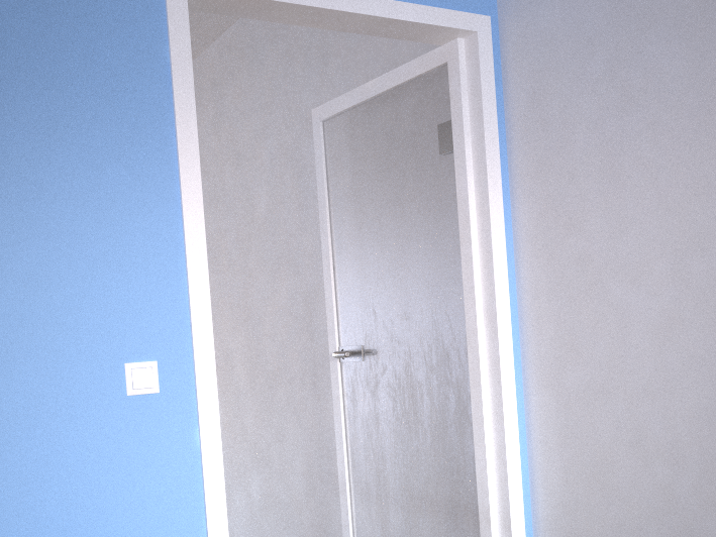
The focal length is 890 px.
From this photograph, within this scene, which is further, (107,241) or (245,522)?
(245,522)

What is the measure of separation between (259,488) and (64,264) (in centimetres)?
285

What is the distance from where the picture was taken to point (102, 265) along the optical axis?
7.31 feet

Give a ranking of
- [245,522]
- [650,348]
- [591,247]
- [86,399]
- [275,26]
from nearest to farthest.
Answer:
[86,399], [650,348], [591,247], [275,26], [245,522]

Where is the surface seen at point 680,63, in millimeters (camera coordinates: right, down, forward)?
(809, -515, 2262)

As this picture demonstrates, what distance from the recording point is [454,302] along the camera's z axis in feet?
9.63

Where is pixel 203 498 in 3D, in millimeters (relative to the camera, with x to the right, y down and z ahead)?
(-398, 590, 2281)

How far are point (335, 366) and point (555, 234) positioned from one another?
1221 mm

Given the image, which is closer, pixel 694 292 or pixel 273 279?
pixel 694 292

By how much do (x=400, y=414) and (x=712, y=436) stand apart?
1.28m

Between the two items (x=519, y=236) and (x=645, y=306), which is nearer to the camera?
(x=645, y=306)

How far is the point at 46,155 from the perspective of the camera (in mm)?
2197

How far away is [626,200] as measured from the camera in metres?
2.42

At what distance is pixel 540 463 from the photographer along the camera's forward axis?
2739 mm

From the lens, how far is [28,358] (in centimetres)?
212

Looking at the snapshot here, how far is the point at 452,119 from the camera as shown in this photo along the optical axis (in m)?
2.92

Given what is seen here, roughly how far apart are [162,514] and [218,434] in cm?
24

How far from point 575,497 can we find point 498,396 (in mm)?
393

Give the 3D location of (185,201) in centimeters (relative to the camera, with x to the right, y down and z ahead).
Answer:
(-44, -17, 233)

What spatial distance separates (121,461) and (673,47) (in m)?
1.72

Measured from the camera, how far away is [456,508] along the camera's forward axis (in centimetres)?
294

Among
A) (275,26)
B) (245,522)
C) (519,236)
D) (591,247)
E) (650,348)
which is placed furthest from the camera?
(245,522)

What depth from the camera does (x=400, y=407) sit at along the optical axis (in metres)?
3.21
